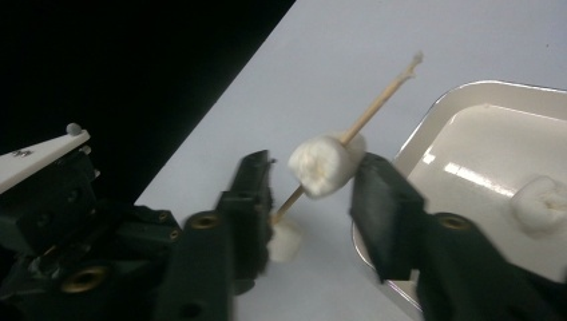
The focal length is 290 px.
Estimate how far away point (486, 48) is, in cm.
23.4
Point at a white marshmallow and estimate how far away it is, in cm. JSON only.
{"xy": [324, 163], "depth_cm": 9.6}
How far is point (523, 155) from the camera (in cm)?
18.1
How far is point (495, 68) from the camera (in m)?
0.222
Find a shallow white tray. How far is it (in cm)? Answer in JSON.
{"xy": [487, 143], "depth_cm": 19.7}
